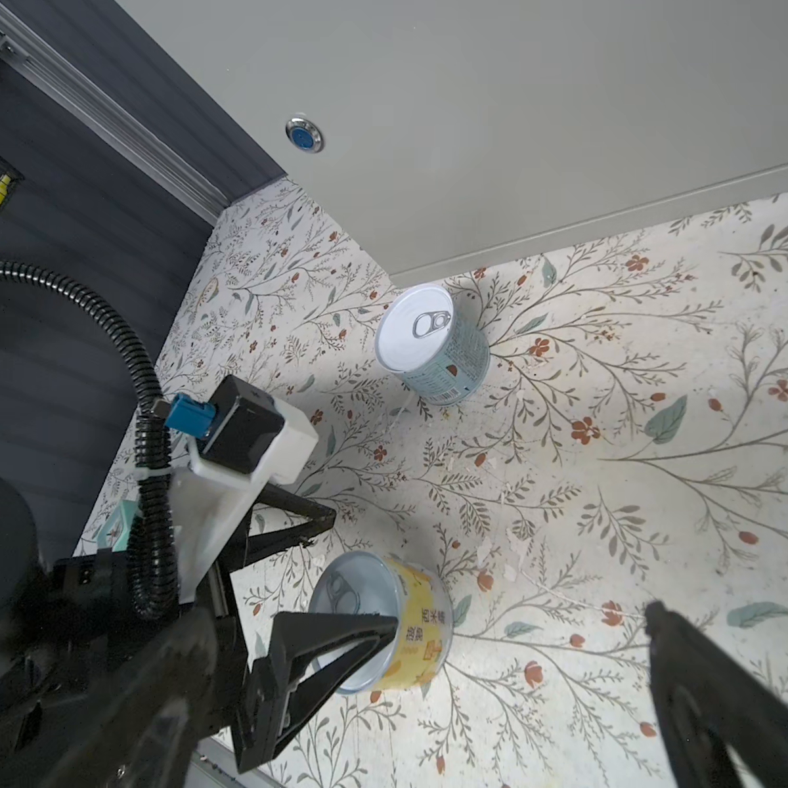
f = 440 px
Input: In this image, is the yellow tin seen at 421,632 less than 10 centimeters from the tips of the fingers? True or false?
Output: False.
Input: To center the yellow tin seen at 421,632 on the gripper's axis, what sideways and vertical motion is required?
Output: 0.5 centimeters to the left, 15.9 centimeters down.
